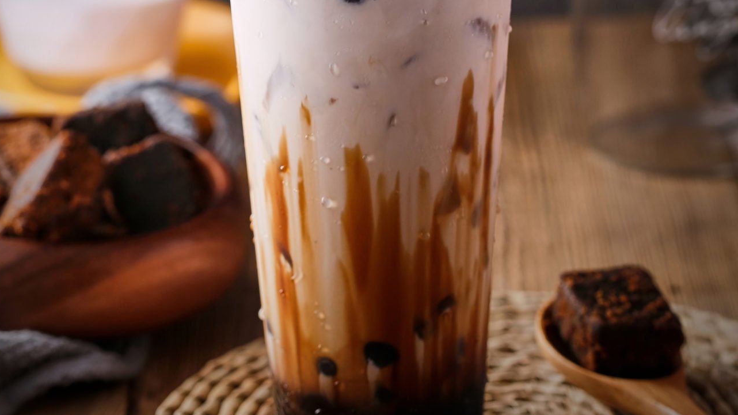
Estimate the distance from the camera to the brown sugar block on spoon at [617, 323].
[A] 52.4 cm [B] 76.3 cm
A
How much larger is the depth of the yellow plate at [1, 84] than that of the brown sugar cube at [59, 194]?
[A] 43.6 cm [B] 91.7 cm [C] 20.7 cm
C
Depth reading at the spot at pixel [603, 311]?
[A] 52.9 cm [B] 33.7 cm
A
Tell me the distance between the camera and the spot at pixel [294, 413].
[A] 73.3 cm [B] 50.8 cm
B
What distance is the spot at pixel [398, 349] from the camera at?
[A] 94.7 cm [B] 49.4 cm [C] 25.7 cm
B
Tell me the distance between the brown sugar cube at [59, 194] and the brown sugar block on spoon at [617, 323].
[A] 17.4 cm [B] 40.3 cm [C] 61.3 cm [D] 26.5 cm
A
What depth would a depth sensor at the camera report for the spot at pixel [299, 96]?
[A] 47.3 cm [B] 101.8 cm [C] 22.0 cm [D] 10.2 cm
A
